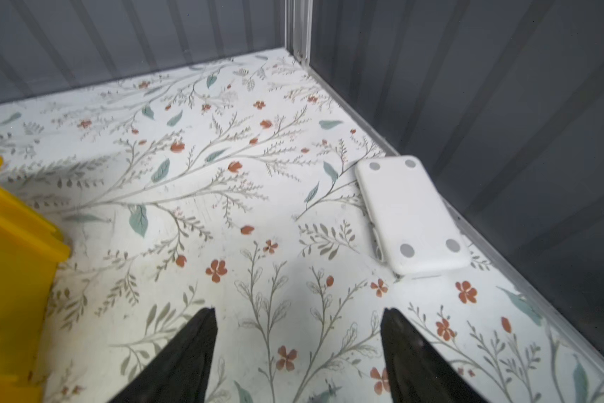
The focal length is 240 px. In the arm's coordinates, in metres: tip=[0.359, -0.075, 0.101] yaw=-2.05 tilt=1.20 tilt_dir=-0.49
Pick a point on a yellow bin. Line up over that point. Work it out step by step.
Yellow bin: pixel (19, 249)
Where the gripper would land: (297, 361)
Offset right in the picture ≈ -0.189 m
Offset up in the picture ≈ 0.049 m
Picture right, in the arm's axes = (cos(yaw), sin(yaw)) = (cos(-2.05), sin(-2.05)) = (-0.461, -0.887)
Picture up, in the arm's axes = (-sin(yaw), cos(yaw)) = (0.887, -0.461)
Move = offset right × picture right + offset up × picture up = -0.189 × (-0.461, -0.887) + 0.049 × (0.887, -0.461) = (0.131, 0.145) m
Goal = tip + move = (0.359, -0.075) + (0.131, 0.145) = (0.490, 0.070) m
Distance to move = √(0.131² + 0.145²) = 0.195 m
Lined up before moving (within 0.02 m)? 0.195 ≥ 0.02, so no
